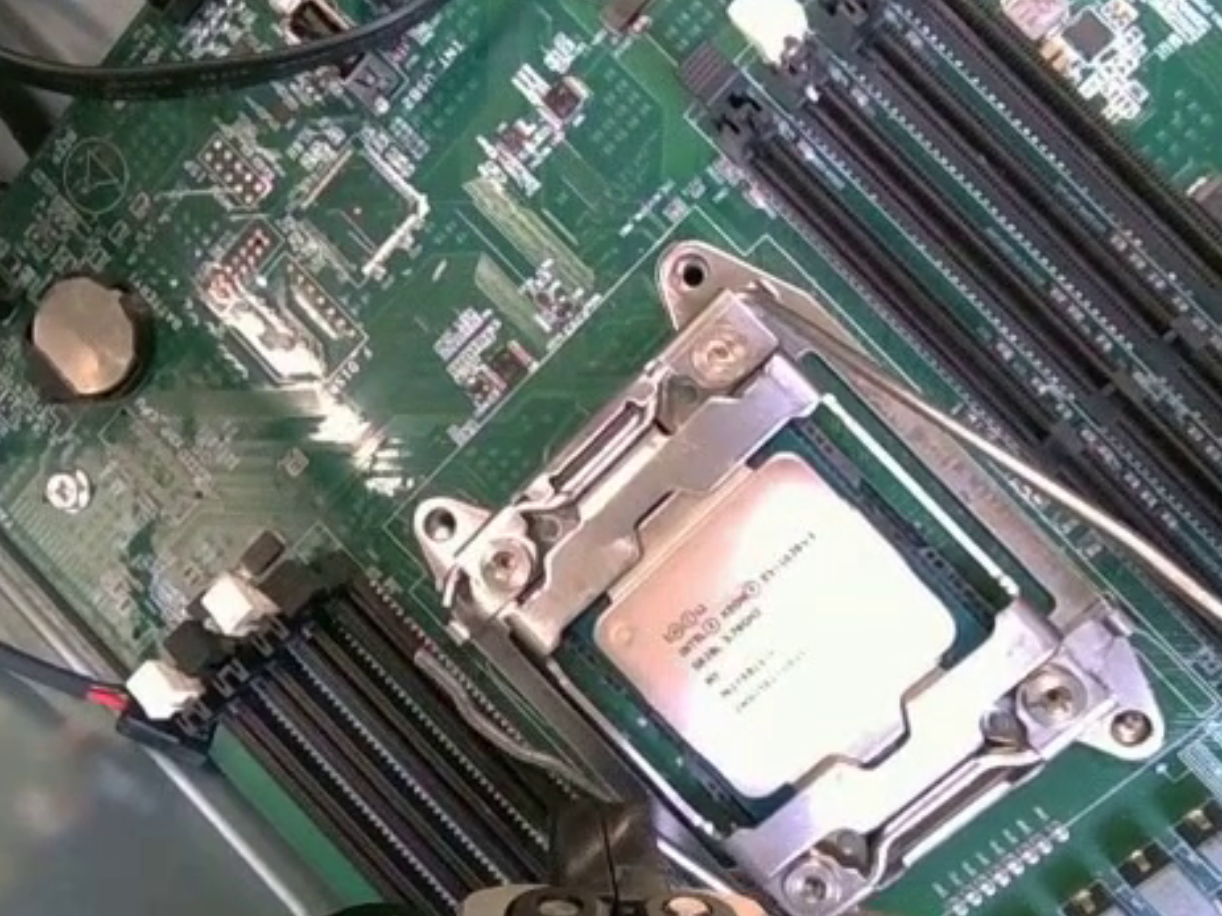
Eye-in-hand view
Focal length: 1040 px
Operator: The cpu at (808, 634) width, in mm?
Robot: 43 mm or so.
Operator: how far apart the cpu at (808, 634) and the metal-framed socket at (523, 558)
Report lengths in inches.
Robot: Around 2 in, point to point.
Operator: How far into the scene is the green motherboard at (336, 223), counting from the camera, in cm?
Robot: Depth: 17 cm.
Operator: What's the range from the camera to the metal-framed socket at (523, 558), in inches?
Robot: It's about 6 in away.
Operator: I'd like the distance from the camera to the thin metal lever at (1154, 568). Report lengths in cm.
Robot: About 15 cm from the camera.
